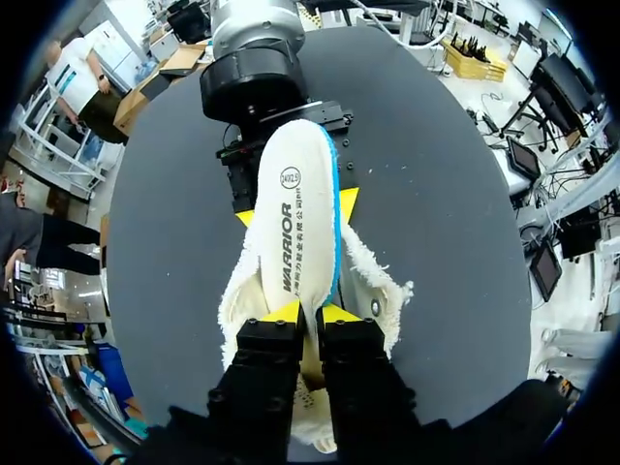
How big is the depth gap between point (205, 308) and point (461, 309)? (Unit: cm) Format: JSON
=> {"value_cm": 3.9}
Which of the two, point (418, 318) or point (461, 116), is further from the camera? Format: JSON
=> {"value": "point (461, 116)"}
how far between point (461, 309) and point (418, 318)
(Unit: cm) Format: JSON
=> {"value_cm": 5.3}
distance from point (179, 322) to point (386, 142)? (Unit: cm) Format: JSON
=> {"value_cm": 33.3}
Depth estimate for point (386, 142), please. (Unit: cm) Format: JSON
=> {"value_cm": 21.3}
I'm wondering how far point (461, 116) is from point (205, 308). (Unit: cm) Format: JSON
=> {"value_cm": 42.6}
